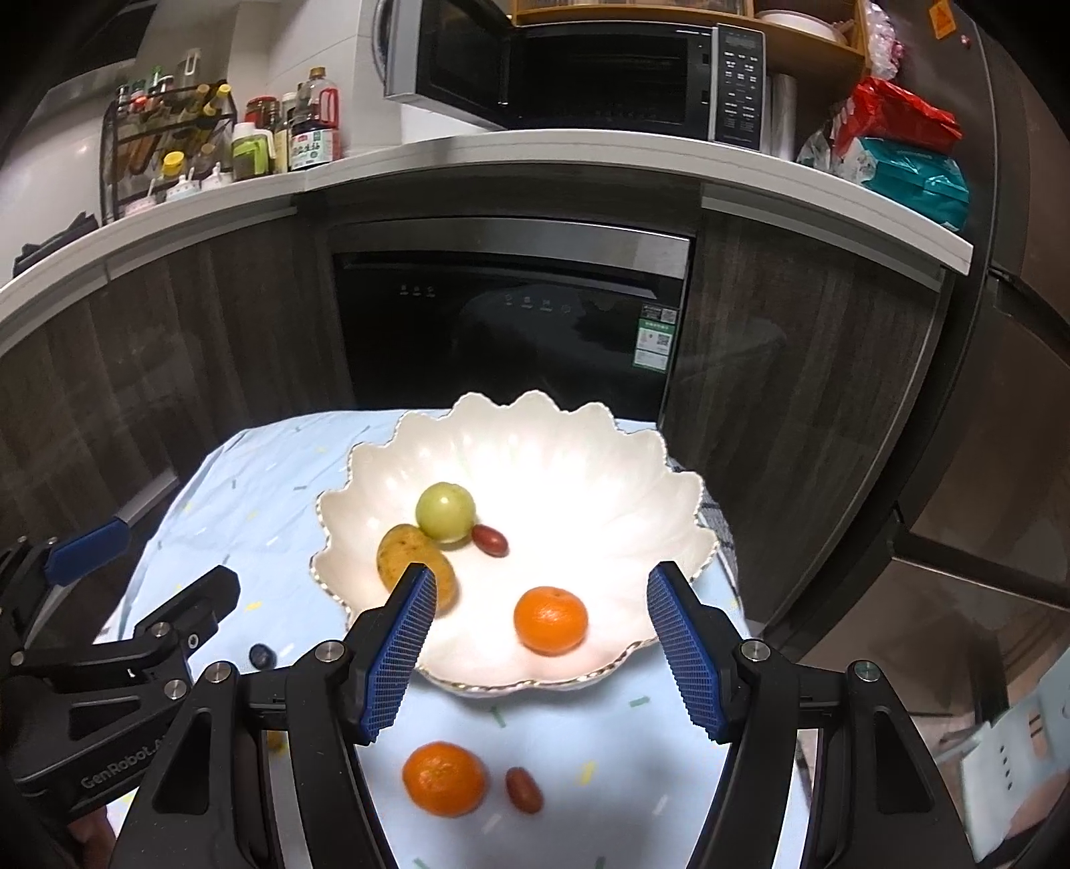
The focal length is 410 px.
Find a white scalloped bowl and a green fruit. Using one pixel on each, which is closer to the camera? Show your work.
White scalloped bowl: pixel (588, 505), depth: about 35.9 cm
Green fruit: pixel (443, 508), depth: about 30.0 cm
Compare the depths: 30.0 < 35.9
Closer: green fruit
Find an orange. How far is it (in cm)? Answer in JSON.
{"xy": [548, 617], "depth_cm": 23.5}
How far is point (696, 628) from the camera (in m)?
0.084
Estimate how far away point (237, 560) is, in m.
0.289
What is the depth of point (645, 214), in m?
0.395
